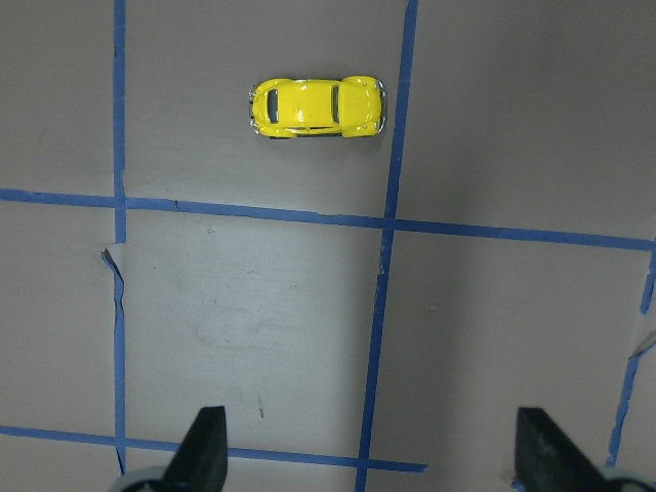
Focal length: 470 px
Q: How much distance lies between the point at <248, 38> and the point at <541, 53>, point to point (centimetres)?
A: 24.5
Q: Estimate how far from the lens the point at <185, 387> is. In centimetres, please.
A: 45.8
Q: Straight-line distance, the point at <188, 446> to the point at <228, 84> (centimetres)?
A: 34.6
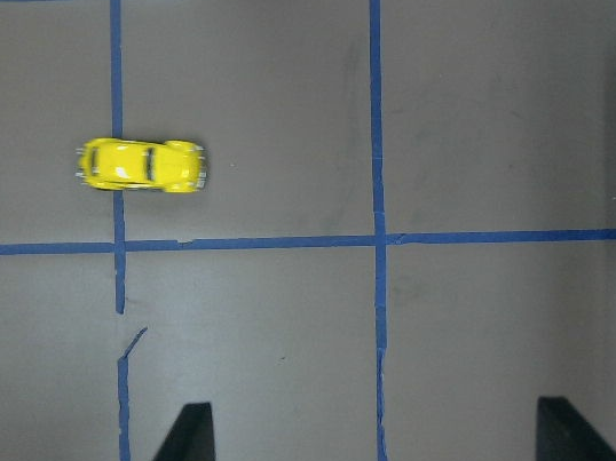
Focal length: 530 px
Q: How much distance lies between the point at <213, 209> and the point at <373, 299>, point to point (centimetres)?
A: 17.4
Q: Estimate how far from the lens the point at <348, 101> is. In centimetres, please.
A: 49.3
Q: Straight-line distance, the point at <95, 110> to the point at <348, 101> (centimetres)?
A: 24.0
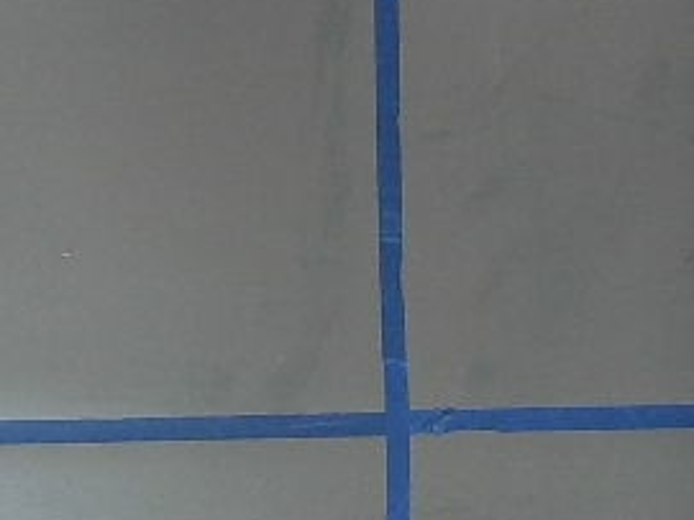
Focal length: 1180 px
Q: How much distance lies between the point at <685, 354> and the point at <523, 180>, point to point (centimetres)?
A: 10.0
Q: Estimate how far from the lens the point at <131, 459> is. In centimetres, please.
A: 49.2
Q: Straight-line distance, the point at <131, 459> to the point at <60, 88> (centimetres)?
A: 15.9
